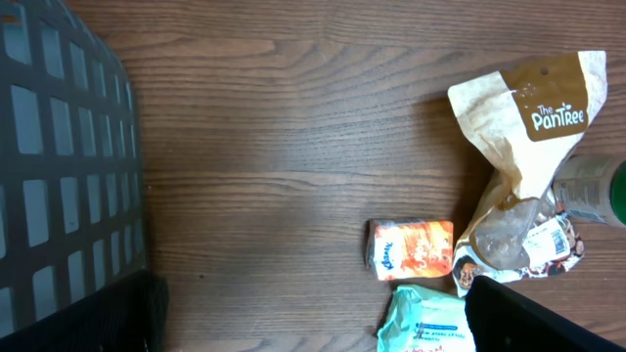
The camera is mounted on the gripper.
- Find the teal wipes pack in the camera frame (x forward, y left, z up) and report its coordinates in mm.
= [294, -103, -141]
- Taking the camera as the origin, where is the tan Pantree pouch? Express it as x, y, z in mm along x forward, y left, z up.
= [247, -167, 54]
- where is the white barcode label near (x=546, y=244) relative to the camera? answer as x, y, z in mm, using x forward, y left, z up.
= [304, -224, -66]
